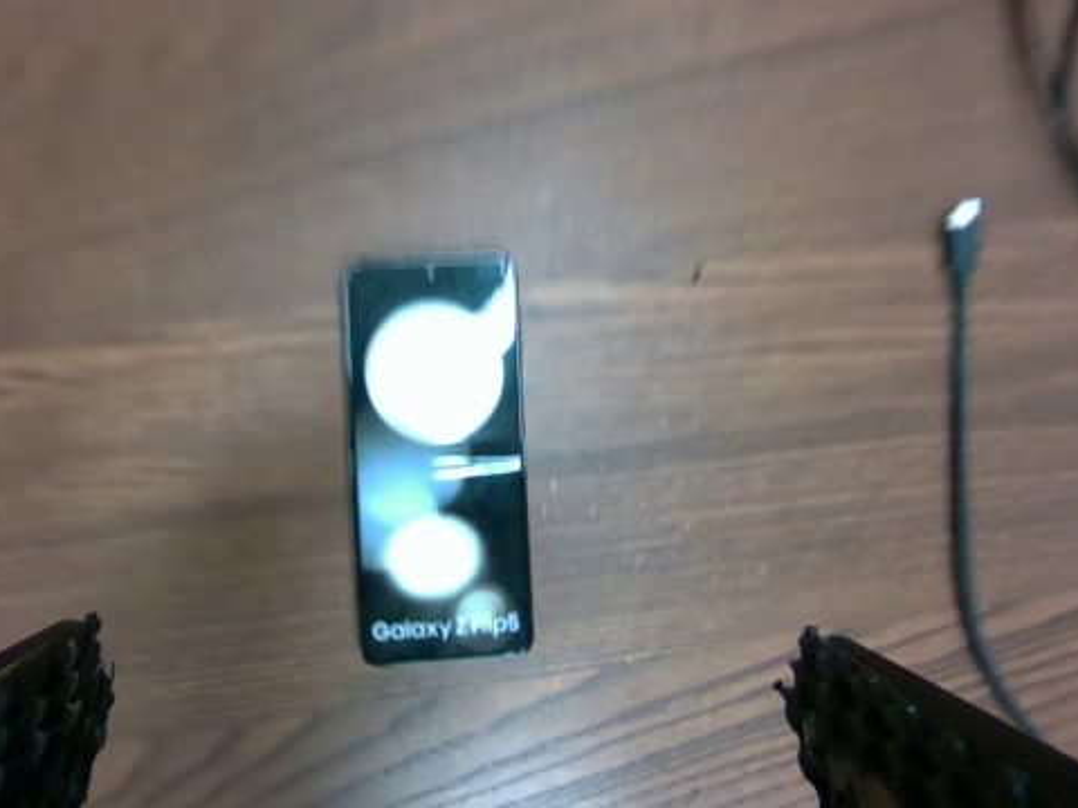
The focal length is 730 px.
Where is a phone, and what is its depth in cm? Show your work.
Location: (434, 306)
Endpoints: (428, 257), (446, 656)
Span in pixels = √((446 − 428)² + (656 − 257)²) = 399 px
Real span ≈ 16.2 cm
Distance from the camera = focal length × real span ÷ span in pixels = 730 × 16.2 ÷ 399 = 29.6 cm
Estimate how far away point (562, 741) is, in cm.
30.3
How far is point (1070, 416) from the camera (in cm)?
32.1
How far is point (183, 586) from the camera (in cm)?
29.4
